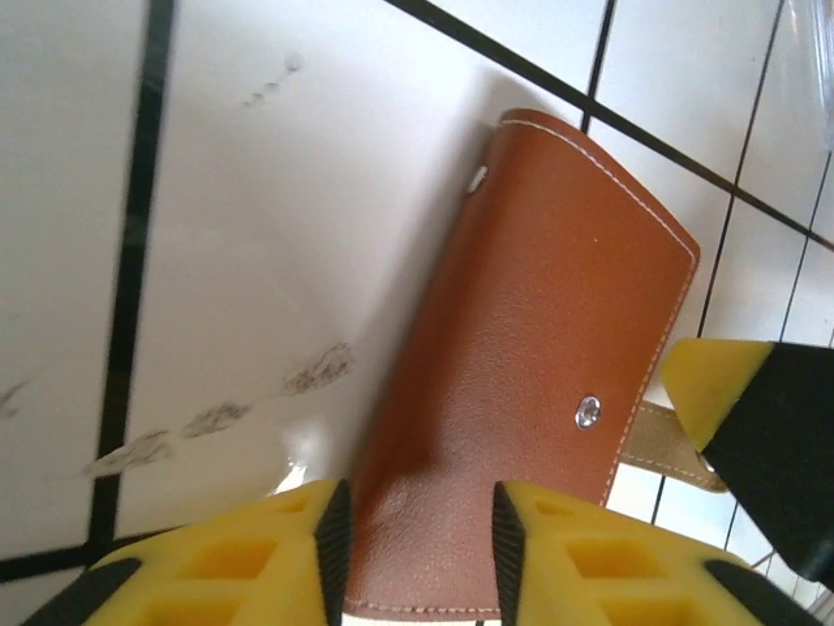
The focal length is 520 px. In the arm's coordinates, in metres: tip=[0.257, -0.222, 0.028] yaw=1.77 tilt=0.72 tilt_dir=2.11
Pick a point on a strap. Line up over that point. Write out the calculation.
Strap: pixel (658, 446)
Going straight down, the gripper lands at: (390, 481)
Offset right in the picture ≈ 0.090 m
Offset up in the picture ≈ -0.019 m, after correcting for the viewing angle (in raw pixels, the point is above the landing spot)
Picture right, in the arm's axes = (cos(yaw), sin(yaw)) = (cos(1.77), sin(1.77)) = (-0.198, 0.980)
Picture up, in the arm's axes = (-sin(yaw), cos(yaw)) = (-0.980, -0.198)
Move = offset right × picture right + offset up × picture up = 0.090 × (-0.198, 0.980) + (-0.019) × (-0.980, -0.198) = (0.001, 0.092) m
Goal = tip + move = (0.257, -0.222) + (0.001, 0.092) = (0.258, -0.130) m
Distance to move = √(0.001² + 0.092²) = 0.092 m
Lined up before moving (within 0.02 m)? 0.092 ≥ 0.02, so no
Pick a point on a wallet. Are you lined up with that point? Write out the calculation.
Wallet: pixel (560, 283)
Going straight down, the gripper lands at: (390, 481)
Offset right in the picture ≈ 0.042 m
Offset up in the picture ≈ 0.035 m
Picture right, in the arm's axes = (cos(yaw), sin(yaw)) = (cos(1.77), sin(1.77)) = (-0.198, 0.980)
Picture up, in the arm's axes = (-sin(yaw), cos(yaw)) = (-0.980, -0.198)
Move = offset right × picture right + offset up × picture up = 0.042 × (-0.198, 0.980) + 0.035 × (-0.980, -0.198) = (-0.043, 0.034) m
Goal = tip + move = (0.257, -0.222) + (-0.043, 0.034) = (0.214, -0.188) m
Distance to move = √((-0.043)² + 0.034²) = 0.055 m
Lined up (within 0.02 m)? 0.055 ≥ 0.02, so no
